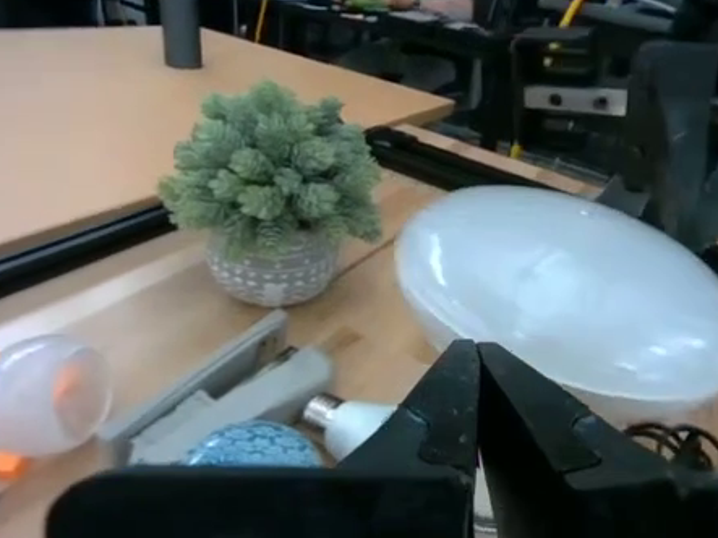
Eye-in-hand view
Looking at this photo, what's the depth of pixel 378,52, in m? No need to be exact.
2.58 m
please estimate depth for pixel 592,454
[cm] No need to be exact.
6 cm
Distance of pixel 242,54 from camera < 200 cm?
yes
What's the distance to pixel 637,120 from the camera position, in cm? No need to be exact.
19 cm
